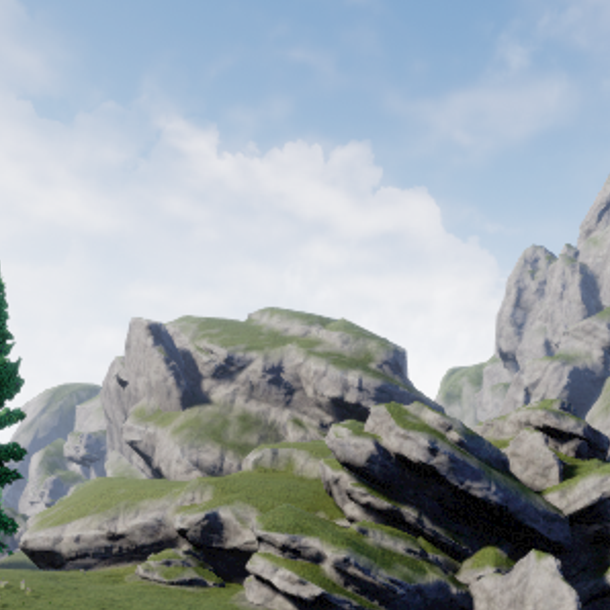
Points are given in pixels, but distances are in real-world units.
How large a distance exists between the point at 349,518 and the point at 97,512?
22.0 metres

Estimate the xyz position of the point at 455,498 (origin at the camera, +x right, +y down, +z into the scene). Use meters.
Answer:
(10.93, 14.53, 47.21)

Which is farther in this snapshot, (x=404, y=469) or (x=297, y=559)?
(x=404, y=469)

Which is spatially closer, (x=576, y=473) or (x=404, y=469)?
(x=404, y=469)

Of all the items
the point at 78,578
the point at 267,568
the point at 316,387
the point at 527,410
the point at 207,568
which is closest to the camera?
the point at 267,568

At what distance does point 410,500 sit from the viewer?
48.1 m

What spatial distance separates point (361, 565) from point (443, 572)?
6622 mm

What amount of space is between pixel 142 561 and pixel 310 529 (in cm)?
1687

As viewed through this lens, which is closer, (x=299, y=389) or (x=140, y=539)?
(x=140, y=539)

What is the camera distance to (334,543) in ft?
141

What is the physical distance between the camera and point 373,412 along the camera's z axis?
51717mm

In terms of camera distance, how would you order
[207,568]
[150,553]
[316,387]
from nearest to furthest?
1. [207,568]
2. [150,553]
3. [316,387]

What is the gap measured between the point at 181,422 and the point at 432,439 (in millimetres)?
35938

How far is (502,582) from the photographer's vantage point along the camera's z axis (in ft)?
138

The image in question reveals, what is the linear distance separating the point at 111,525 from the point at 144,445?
78.6 ft

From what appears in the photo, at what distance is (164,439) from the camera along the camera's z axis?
7342cm

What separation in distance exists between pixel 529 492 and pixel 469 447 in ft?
17.6

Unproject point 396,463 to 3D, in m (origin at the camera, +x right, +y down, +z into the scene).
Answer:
(6.76, 12.31, 48.60)

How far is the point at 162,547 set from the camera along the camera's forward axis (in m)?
52.4

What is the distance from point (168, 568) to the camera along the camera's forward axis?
4651 centimetres

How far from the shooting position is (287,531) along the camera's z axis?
43.7 m

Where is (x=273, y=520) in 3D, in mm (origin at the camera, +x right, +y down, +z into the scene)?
(-2325, 15602, 45082)

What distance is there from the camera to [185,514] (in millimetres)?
50659
